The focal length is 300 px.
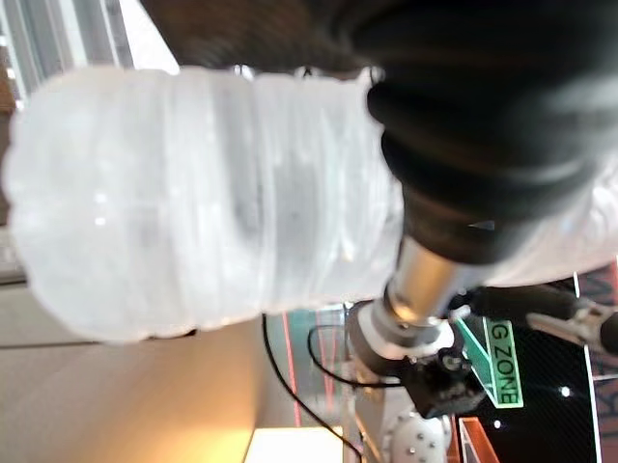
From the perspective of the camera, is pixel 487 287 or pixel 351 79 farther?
pixel 487 287

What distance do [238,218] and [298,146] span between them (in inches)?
1.07

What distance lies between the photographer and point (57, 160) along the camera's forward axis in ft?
0.21

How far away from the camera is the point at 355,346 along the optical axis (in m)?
0.22

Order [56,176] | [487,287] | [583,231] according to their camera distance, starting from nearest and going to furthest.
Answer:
[56,176]
[583,231]
[487,287]

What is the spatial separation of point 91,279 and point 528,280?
17.1cm

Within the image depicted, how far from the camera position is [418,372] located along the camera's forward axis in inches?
7.62

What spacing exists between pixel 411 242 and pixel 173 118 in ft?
0.24

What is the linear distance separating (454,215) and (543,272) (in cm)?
11.1

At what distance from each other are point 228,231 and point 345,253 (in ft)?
0.11

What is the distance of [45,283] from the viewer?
0.07 metres

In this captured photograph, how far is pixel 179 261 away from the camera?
0.08 metres

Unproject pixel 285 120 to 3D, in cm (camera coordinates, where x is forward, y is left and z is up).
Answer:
(8.6, 0.9, 3.7)

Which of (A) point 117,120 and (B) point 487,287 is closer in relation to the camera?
(A) point 117,120

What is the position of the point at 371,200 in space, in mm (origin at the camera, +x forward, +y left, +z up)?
(88, -16, 14)

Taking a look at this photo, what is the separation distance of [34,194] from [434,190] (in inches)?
3.37

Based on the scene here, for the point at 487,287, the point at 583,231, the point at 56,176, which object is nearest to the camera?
the point at 56,176

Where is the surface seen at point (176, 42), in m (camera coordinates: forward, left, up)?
(0.068, 0.032, 0.046)

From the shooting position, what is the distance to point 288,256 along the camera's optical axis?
3.45 inches

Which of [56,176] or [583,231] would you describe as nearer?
[56,176]

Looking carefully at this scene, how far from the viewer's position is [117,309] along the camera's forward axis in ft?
0.26

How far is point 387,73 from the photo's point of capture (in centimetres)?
5.9

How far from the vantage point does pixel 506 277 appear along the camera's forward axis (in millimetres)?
136
